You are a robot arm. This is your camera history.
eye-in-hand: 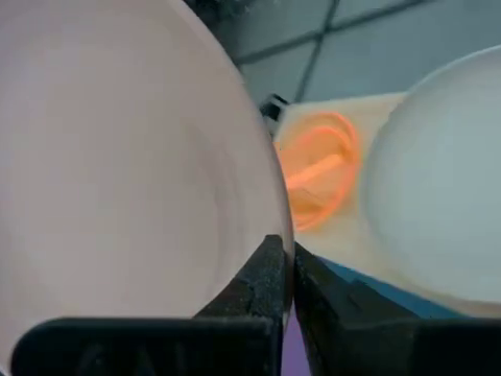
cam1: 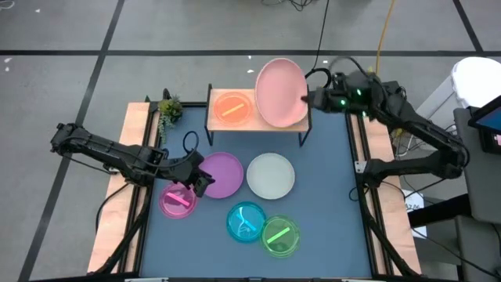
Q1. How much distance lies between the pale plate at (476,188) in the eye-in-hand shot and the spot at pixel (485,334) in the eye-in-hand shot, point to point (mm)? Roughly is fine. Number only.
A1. 292

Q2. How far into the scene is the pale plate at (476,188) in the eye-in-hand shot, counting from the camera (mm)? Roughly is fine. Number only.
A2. 278

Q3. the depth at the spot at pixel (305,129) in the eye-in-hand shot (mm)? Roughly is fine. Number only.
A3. 458

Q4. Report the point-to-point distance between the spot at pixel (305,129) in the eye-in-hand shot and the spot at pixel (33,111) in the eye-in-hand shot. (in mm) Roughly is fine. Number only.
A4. 355

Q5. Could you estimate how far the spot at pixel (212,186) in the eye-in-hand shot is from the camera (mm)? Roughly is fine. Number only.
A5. 131

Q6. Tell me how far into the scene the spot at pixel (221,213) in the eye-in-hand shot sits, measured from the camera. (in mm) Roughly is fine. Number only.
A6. 131

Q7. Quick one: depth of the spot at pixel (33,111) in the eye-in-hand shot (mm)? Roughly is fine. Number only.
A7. 149

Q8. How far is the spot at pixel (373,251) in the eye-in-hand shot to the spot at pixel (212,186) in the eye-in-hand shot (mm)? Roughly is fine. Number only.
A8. 244

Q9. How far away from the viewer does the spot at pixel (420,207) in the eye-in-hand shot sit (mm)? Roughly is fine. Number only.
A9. 305

